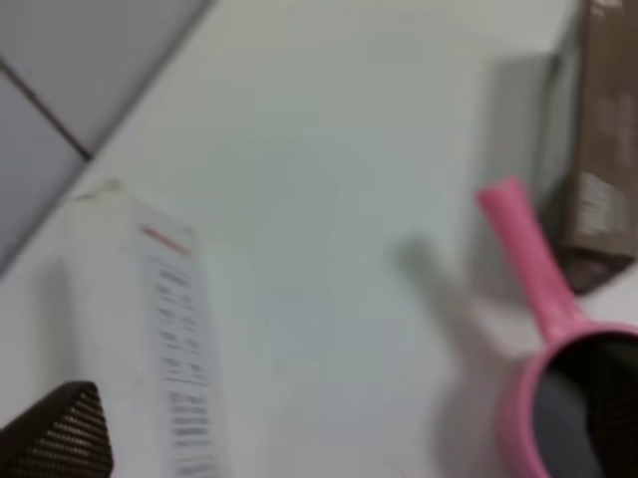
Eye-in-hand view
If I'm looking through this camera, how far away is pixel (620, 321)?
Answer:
31.8 centimeters
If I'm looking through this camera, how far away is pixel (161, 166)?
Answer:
35.5 centimeters
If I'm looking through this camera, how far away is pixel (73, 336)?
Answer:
32.5 centimeters
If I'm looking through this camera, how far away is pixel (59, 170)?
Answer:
34.8 centimeters
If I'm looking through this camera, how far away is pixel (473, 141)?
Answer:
35.2 centimeters
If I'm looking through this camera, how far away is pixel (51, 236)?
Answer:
34.3 centimeters
